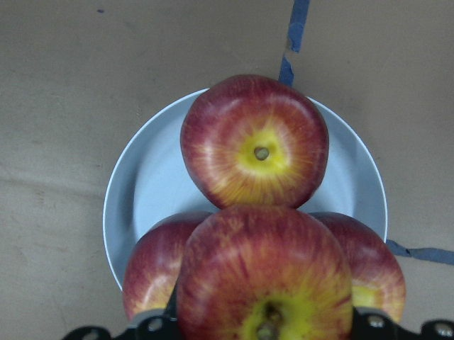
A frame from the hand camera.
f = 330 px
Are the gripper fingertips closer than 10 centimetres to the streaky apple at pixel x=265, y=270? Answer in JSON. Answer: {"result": true}
